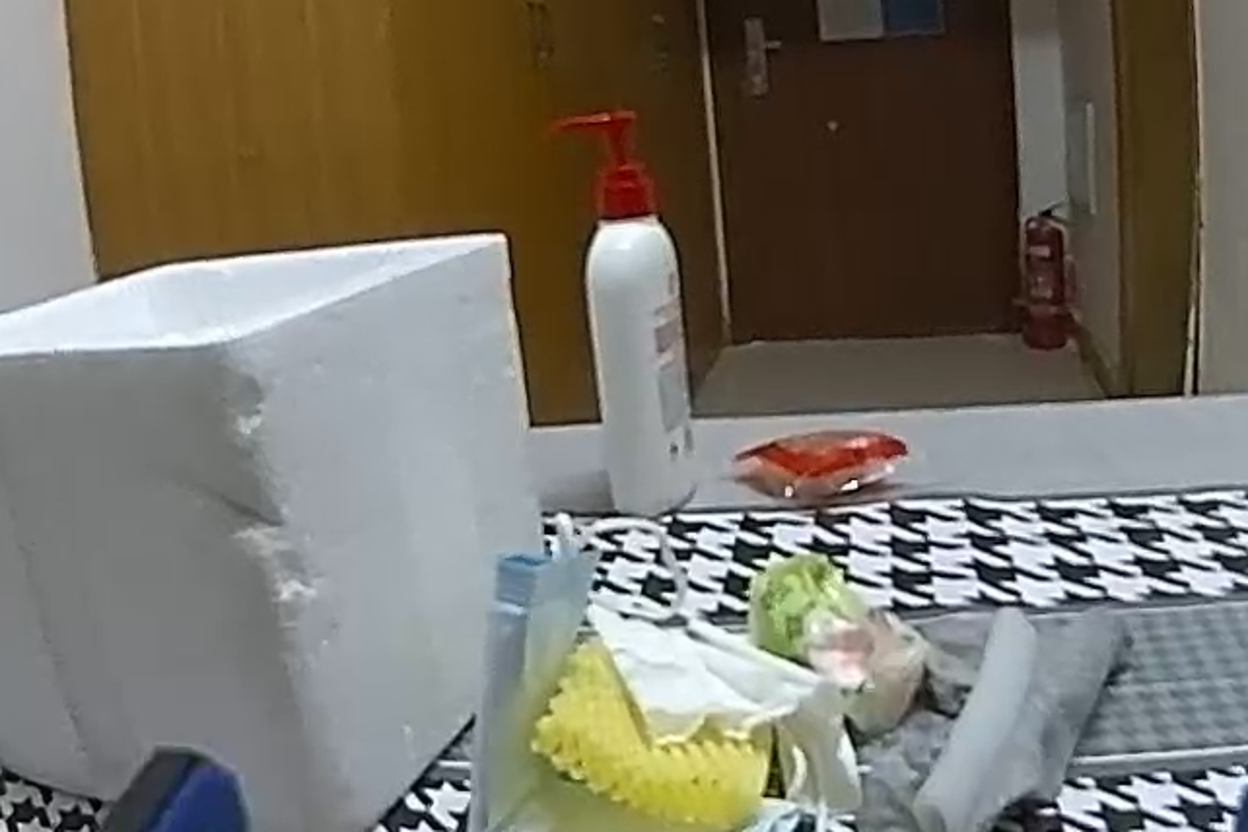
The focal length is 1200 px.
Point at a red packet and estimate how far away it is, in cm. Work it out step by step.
Position in the image: (825, 457)
Endpoints: (731, 471), (900, 465)
Apparent span = sqrt((900 - 731)**2 + (471 - 465)**2) = 169 px
Actual span ~ 9.2 cm
Distance from the camera = focal length * actual span / apparent span = 1200 * 9.2 / 169 = 65.3 cm
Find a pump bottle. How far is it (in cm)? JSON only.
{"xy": [638, 339], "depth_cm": 57.3}
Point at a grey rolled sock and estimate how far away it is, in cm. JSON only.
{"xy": [996, 729], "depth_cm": 33.6}
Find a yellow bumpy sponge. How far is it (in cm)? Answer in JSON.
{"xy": [628, 751], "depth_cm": 31.8}
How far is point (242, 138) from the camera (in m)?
1.630
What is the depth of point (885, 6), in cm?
386.0
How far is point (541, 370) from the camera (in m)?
2.208
